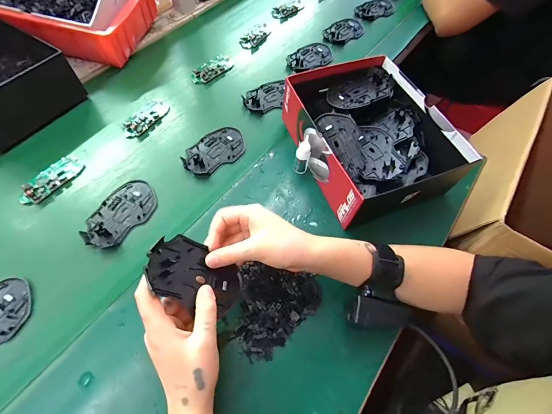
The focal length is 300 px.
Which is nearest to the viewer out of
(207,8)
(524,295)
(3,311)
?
(524,295)

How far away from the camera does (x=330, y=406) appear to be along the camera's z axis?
338 millimetres

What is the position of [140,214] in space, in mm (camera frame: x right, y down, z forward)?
(-201, 11, 434)

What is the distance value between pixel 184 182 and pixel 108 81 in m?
0.33

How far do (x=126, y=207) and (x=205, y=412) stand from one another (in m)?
0.29

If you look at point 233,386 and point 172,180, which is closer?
point 233,386

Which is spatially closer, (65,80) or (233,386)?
(233,386)

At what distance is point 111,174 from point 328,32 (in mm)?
567

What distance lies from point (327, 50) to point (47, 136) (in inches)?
23.26

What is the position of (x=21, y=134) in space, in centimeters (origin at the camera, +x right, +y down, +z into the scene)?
(-43.6, -12.4, 49.1)

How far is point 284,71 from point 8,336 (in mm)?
623

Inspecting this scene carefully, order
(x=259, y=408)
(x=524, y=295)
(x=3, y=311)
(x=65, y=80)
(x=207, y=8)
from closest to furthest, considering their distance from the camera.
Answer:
(x=524, y=295) → (x=259, y=408) → (x=3, y=311) → (x=65, y=80) → (x=207, y=8)

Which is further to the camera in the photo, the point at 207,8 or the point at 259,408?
the point at 207,8

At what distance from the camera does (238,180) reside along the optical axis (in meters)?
0.47

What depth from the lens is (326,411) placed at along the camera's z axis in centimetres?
33.5

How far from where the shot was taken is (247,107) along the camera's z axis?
55.1 cm

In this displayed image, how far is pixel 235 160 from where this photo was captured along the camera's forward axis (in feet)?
1.62

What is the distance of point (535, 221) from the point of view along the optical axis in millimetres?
765

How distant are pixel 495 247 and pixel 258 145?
14.55 inches

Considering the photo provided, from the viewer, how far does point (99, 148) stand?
0.49m

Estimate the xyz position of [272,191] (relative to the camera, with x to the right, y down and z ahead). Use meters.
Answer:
(-0.006, -0.024, 0.459)

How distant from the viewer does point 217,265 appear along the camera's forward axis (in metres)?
0.33

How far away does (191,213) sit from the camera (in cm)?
44.4
